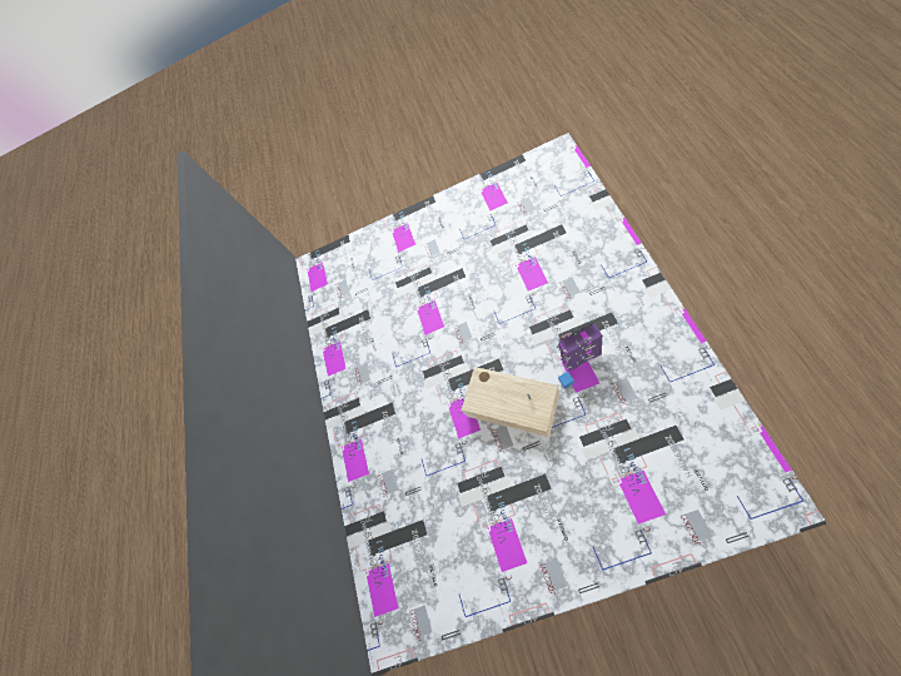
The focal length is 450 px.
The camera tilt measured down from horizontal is 62 deg.
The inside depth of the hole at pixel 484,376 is 25 millimeters.
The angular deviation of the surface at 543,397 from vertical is 90 deg.
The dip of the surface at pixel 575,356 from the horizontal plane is 89 deg.
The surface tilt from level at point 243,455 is 90 deg.
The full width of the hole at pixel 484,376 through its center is 29 millimeters.
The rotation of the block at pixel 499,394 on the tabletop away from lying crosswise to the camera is 18 deg.
